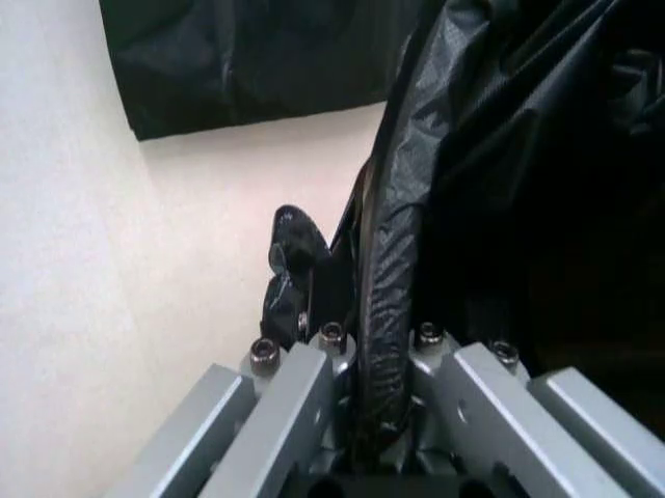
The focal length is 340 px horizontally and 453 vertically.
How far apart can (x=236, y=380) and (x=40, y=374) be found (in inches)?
15.52

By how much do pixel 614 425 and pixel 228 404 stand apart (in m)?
0.080

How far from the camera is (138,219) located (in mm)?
331

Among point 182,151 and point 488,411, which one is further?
point 182,151

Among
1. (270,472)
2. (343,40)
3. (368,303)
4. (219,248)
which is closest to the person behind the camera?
(270,472)

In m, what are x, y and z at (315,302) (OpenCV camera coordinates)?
(-0.005, 0.013, 0.115)

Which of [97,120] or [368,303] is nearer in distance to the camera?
[368,303]

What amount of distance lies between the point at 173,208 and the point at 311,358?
1.001ft

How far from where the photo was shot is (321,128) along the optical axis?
37.6 cm

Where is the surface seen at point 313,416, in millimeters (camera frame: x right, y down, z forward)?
(-4, 29, 79)

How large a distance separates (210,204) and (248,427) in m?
0.316

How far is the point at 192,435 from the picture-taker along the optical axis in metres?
0.068

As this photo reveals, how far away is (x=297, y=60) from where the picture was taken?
1.009 ft

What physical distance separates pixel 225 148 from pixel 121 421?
29.2 centimetres

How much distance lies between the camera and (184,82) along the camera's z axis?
0.912ft

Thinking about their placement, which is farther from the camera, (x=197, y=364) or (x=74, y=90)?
(x=197, y=364)

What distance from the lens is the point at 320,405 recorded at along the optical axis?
82mm

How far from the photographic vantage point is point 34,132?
0.269m

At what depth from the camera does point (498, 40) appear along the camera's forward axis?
3.78 inches

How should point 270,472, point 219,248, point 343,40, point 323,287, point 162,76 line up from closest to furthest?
1. point 270,472
2. point 323,287
3. point 162,76
4. point 343,40
5. point 219,248

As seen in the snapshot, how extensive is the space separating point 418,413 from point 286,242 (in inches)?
2.92

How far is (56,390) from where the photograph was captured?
0.362m

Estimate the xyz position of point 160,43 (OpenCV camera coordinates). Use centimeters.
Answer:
(-13.2, -12.1, 25.9)
